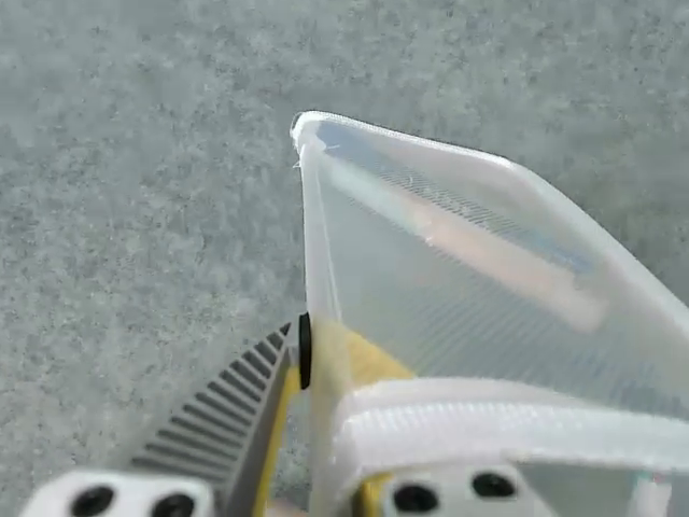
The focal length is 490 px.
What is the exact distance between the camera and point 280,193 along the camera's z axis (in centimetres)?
28.6

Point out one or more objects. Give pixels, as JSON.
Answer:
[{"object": "translucent pouch", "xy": [451, 291]}]

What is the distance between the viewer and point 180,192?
28.0 cm

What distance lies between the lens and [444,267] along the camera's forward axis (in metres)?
0.179

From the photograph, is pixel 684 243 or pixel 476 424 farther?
pixel 684 243

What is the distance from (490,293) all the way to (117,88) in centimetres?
23.0

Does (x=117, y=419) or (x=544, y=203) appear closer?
(x=544, y=203)

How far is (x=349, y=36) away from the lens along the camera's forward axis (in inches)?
11.46

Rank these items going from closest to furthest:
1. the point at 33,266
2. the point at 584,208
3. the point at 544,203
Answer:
the point at 544,203, the point at 33,266, the point at 584,208

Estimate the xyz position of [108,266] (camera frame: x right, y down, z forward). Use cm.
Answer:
(-12.6, 0.8, 27.6)

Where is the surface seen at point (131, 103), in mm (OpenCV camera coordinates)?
(-114, -84, 278)

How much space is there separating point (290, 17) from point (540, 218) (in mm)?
188

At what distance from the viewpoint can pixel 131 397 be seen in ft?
0.908

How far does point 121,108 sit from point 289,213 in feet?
0.364

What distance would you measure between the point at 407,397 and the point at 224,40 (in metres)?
0.266

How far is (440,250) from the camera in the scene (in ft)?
0.599

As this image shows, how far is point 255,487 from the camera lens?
0.205 feet

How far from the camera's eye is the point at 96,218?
0.275 meters
